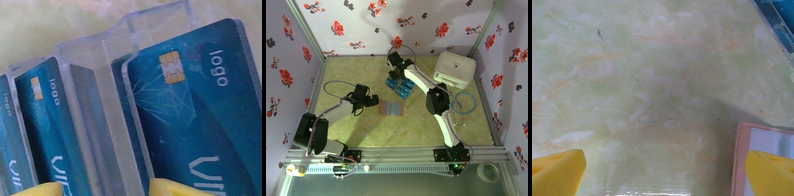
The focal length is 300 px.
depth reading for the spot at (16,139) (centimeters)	14.1
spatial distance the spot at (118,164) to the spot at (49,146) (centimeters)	3.4
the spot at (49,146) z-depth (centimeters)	14.0
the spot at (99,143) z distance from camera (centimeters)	12.9
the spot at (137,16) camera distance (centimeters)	20.0
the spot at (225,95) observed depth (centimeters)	9.6
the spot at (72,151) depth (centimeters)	12.8
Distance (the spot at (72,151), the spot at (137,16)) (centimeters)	11.1
